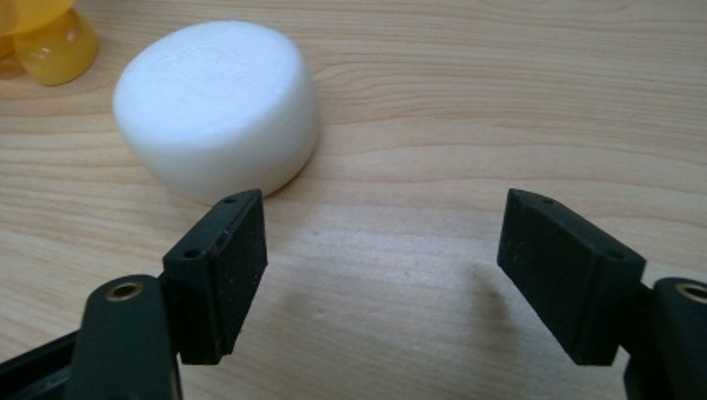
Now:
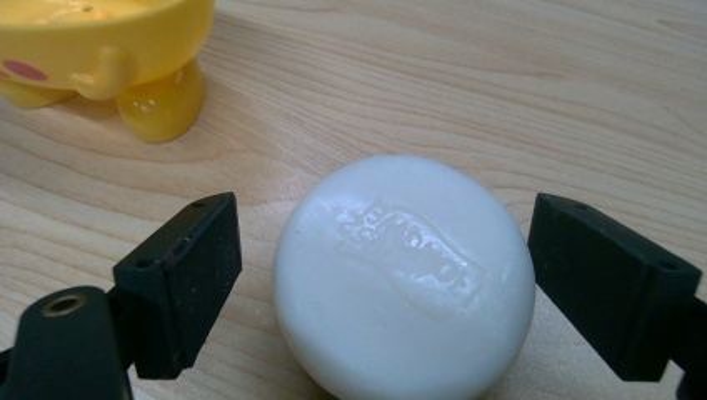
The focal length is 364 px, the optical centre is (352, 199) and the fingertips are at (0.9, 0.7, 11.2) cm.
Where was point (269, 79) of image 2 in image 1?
[152, 30]
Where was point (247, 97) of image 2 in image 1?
[133, 44]
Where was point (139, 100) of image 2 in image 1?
[35, 51]
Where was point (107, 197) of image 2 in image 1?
[16, 125]
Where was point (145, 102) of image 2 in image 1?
[40, 51]
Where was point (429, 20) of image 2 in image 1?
out of view
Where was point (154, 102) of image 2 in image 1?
[48, 50]
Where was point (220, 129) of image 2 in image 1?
[112, 68]
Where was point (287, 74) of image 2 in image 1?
[166, 24]
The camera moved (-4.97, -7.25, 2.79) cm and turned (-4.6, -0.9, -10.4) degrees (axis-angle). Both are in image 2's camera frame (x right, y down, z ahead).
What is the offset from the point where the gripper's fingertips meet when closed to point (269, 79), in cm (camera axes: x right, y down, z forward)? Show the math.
Match in image 1: (152, 30)
Lens distortion: small
Without the rotation = (152, 30) rotated by (4.6, 0.9, 10.4) degrees = (188, -40)
Shift in y = -40 - 79 = -119 px
Pixels from centre = -40 - 199 = -239 px
Depth = (focal length * move down - pixels from centre * move ahead) / shift = (364 * (-7.25) - (-239) * 2.79) / (-119) = (-2639 - (-666.81)) / (-119) = -1972.19 / (-119) = 16.6 cm
Right of the camera = (x - centre x) * depth / focal length = (269 - 352) * 16.6 / 364 = -3.8 cm
Down from the camera = (y - centre y) * depth / focal length = (79 - 199) * 16.6 / 364 = -5.5 cm
Offset = (right, down, depth) - fingertips = (-3.8, -5.5, 16.6) - (0.9, 0.7, 11.2) = (-4.7, -6.2, 5.4) cm
Between the fingers? no
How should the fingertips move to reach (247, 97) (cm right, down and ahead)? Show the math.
Match in image 1: (133, 44)
Lens distortion: small
Without the rotation = (133, 44) rotated by (4.6, 0.9, 10.4) degrees = (167, -29)
Shift in y = -29 - 97 = -126 px
Pixels from centre = -29 - 199 = -228 px
Depth = (focal length * move down - pixels from centre * move ahead) / shift = (364 * (-7.25) - (-228) * 2.79) / (-126) = (-2639 - (-636.12)) / (-126) = -2002.88 / (-126) = 15.9 cm
Right of the camera = (x - centre x) * depth / focal length = (247 - 352) * 15.9 / 364 = -4.6 cm
Down from the camera = (y - centre y) * depth / focal length = (97 - 199) * 15.9 / 364 = -4.5 cm
Offset = (right, down, depth) - fingertips = (-4.6, -4.5, 15.9) - (0.9, 0.7, 11.2) = (-5.5, -5.2, 4.7) cm
Between the fingers? no
